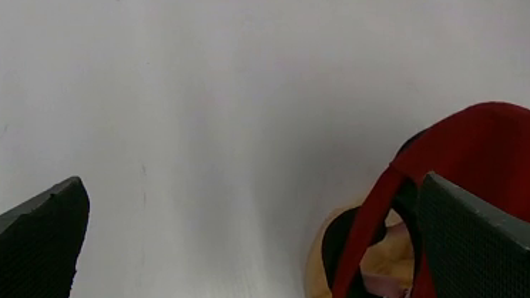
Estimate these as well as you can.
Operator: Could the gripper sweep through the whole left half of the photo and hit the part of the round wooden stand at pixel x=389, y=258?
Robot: no
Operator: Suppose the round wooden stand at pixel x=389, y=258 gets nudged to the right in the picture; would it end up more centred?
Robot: no
